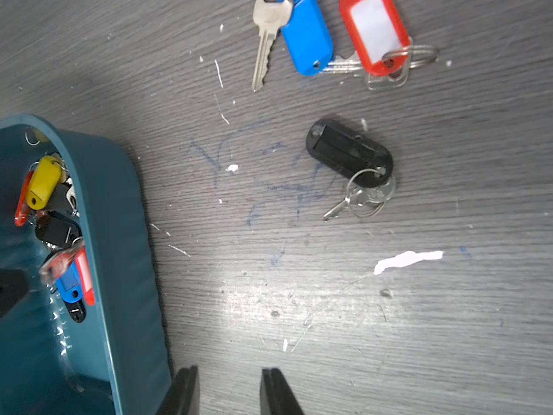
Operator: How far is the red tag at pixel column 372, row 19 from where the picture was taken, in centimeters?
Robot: 14.9 centimeters.
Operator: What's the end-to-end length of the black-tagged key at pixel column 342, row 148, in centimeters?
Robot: 4.9 centimeters.
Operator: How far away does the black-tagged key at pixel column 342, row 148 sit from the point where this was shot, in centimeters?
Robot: 16.7 centimeters.
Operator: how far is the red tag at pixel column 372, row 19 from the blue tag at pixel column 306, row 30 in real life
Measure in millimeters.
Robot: 33 millimeters.
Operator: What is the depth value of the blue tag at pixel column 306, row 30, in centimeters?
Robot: 16.2 centimeters.
